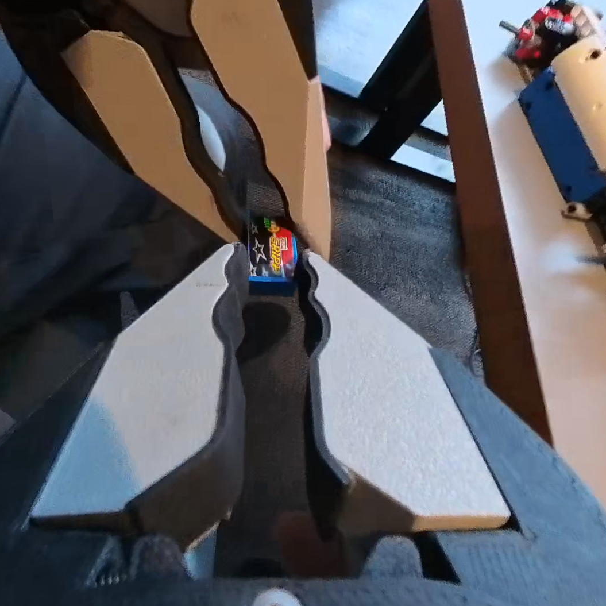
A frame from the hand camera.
**I need to know which is nearer the camera, the surface at 468,324 or the surface at 31,127.**
surface at 31,127

**Give me the range from the camera to the surface at 295,495. Report lengths in inches. Just the number.**
32.8

**What's the depth to the surface at 567,217 (inches)? Just the number.**
11.1

**Distance of the surface at 135,292 from the lens (inches)? Just the number.**
13.8

**Length of the straight line joining the surface at 31,99 and the surface at 468,324 (inches)? Just the number.**
43.2

**Where along the depth axis is the surface at 356,45, counting from the camera (inches)? Just the number.**
58.9

**What distance separates the surface at 31,127 from the surface at 135,292 (inches)? Just the number.**
5.2

**How far into the scene is the surface at 31,99, counting from the camera (inches)? Just the number.**
10.7

